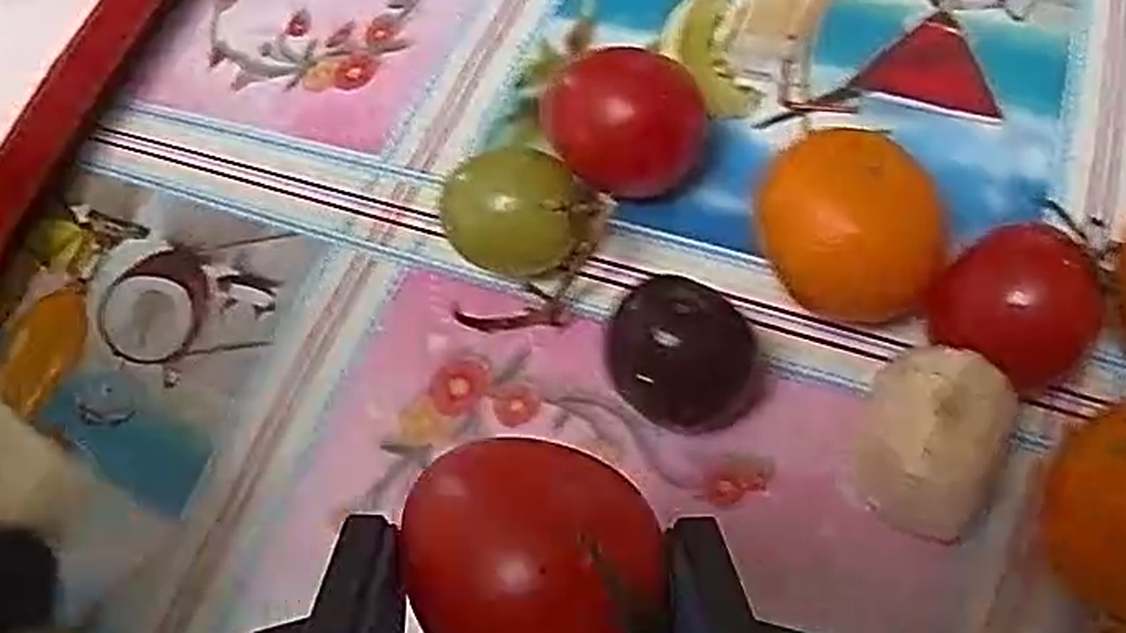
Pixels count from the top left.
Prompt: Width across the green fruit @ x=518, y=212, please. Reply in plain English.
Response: About 2.6 centimetres, judging by the image.

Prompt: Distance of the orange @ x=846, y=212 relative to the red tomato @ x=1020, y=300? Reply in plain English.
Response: Best guess: 3.3 centimetres.

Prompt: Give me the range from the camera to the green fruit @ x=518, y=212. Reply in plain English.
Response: Its depth is about 18.9 centimetres.

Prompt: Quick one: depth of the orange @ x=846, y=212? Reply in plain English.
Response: That's 16.2 centimetres.

